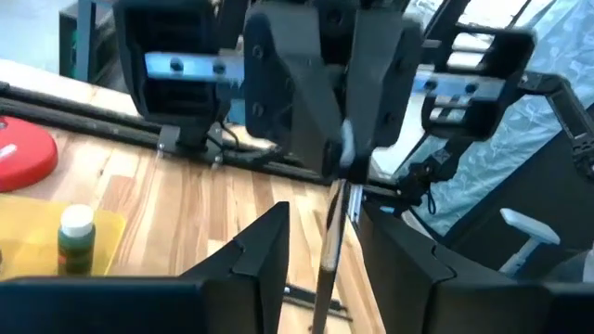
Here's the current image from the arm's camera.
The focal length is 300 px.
fingertip-to-yellow tray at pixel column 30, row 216 lateral offset	33 centimetres to the left
measured depth of the yellow tray	35 centimetres
